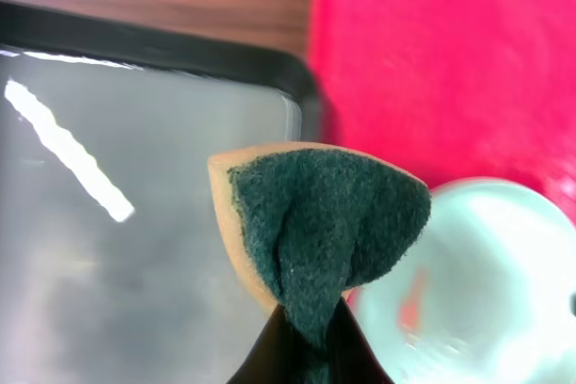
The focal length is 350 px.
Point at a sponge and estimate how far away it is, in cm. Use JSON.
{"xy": [331, 207], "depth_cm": 8.1}
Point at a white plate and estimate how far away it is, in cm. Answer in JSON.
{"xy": [499, 256], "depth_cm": 25.0}
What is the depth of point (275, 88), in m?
0.21
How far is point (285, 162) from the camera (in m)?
0.08
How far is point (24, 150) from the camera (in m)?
0.19
